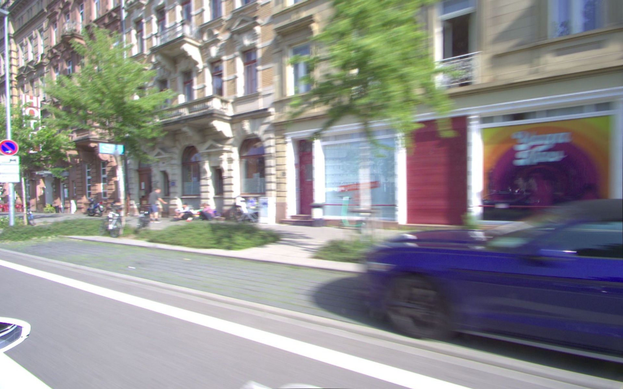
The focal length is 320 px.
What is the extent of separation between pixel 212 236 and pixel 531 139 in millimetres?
9573

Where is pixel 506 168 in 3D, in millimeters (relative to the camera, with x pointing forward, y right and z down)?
(9659, 5898, -946)

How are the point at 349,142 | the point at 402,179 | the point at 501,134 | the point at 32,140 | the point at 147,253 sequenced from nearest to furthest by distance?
the point at 147,253, the point at 501,134, the point at 402,179, the point at 349,142, the point at 32,140

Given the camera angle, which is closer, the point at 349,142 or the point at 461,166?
the point at 461,166

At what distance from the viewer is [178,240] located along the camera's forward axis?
30.4ft

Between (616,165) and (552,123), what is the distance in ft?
5.92

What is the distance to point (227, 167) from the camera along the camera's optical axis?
51.3 feet

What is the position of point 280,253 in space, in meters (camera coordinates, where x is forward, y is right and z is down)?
(7.58, -0.76, 1.22)

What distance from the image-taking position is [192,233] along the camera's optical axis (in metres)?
9.27

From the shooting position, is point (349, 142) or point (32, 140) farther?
point (32, 140)

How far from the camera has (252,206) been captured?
14272 mm

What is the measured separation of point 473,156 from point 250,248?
23.8 feet

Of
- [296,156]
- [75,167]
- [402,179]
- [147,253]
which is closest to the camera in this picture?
[147,253]

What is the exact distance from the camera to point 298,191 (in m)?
14.2

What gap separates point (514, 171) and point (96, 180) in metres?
25.7

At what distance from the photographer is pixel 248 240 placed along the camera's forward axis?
28.3 ft

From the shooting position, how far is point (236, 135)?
15.3 m

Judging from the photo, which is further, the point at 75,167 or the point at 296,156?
the point at 75,167

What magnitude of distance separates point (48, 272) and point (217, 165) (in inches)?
388

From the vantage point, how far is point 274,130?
46.2 feet

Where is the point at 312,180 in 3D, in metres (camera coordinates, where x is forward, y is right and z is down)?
(13.94, 0.01, -0.86)

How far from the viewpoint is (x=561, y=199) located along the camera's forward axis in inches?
352

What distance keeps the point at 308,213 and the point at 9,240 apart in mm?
11270
